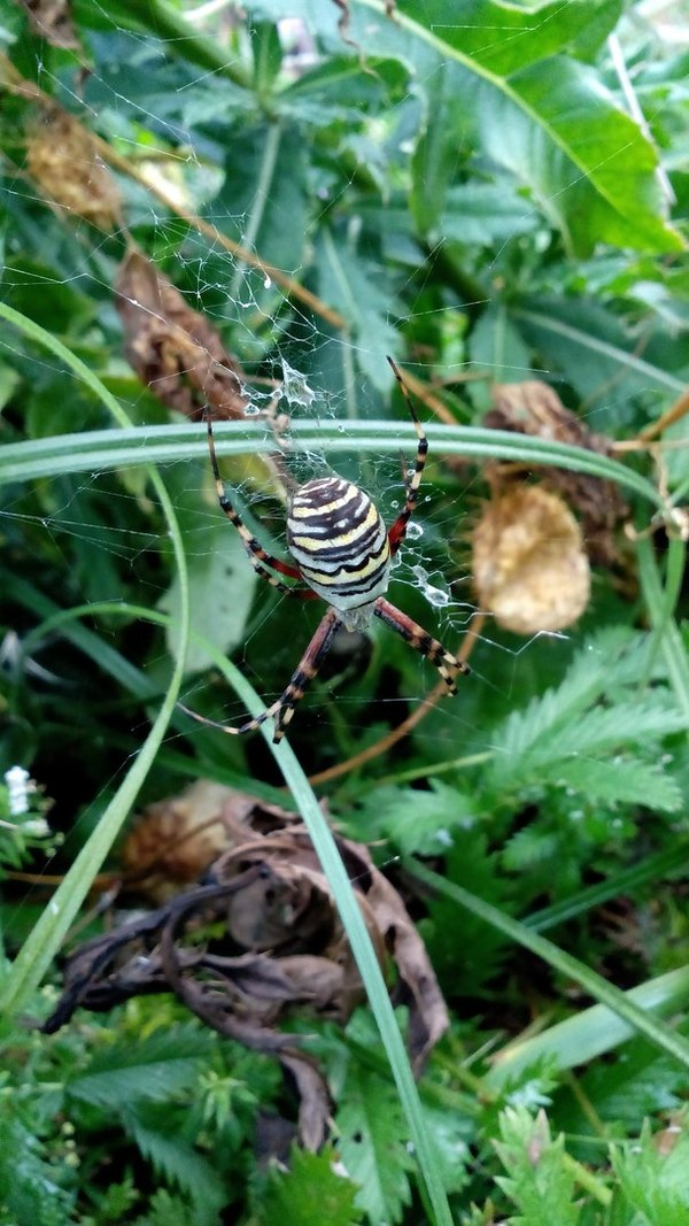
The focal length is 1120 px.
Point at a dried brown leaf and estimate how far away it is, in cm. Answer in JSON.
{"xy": [254, 935], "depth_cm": 14.2}
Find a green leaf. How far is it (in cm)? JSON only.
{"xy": [579, 157], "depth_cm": 15.6}
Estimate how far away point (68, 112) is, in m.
0.163
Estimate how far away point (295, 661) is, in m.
0.192
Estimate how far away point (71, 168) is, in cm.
16.1
